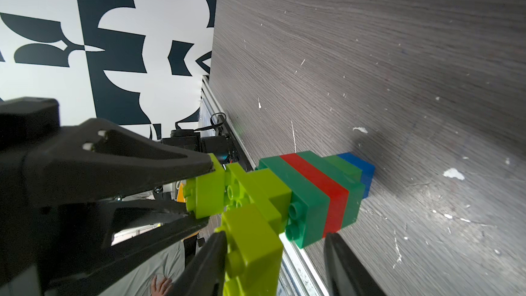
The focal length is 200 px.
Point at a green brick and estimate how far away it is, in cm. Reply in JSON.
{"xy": [349, 168], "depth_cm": 17.9}
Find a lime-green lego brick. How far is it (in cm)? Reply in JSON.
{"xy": [254, 244], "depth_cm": 8.9}
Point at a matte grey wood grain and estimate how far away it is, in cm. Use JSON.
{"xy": [434, 42], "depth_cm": 14.5}
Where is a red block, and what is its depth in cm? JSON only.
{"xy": [335, 191], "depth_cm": 14.3}
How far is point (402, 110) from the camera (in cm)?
16.6
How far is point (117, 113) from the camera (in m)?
0.636
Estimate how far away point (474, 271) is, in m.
0.134
